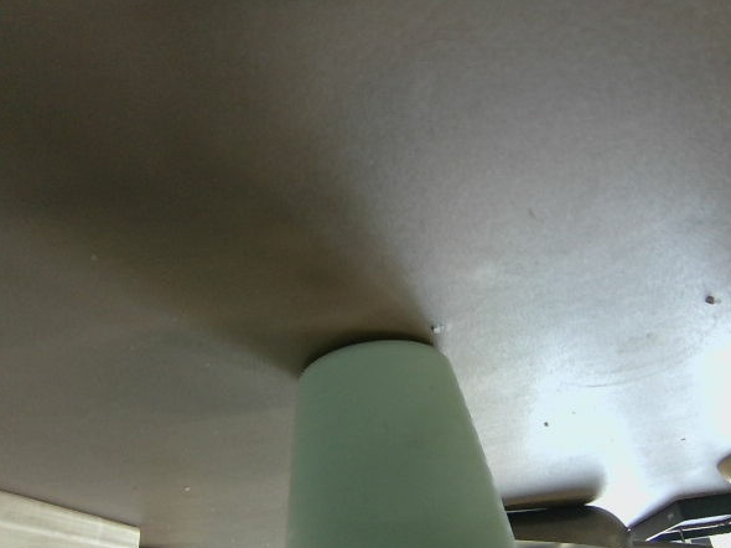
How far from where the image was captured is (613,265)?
6.66 inches

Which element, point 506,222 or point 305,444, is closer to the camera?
point 506,222

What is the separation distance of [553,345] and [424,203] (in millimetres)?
105

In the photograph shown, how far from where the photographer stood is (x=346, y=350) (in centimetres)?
19.2

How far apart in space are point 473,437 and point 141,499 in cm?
24.4

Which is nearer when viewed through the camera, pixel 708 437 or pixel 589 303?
pixel 589 303

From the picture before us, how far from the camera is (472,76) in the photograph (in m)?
0.106

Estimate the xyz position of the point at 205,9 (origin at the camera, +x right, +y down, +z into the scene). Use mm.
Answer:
(-25, -41, 90)

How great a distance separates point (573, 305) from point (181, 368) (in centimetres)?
13.4

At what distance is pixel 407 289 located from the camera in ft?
0.554

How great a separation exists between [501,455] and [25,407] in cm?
25.5

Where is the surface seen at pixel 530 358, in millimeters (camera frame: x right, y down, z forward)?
(65, 33, 223)

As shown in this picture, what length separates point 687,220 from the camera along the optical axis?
15.3 centimetres

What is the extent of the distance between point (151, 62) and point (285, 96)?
0.91 inches

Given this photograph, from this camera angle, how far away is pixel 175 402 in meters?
0.221

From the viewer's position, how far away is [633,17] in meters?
0.099

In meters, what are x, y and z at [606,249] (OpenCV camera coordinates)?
(0.068, -0.007, 0.161)

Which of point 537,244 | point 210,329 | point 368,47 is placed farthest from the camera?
point 210,329

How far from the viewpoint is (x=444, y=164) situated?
0.410 ft

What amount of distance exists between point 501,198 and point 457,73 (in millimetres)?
40

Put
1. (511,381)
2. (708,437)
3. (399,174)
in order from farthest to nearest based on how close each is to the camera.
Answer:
(708,437)
(511,381)
(399,174)

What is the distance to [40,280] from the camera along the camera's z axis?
145 millimetres

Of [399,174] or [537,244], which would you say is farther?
[537,244]
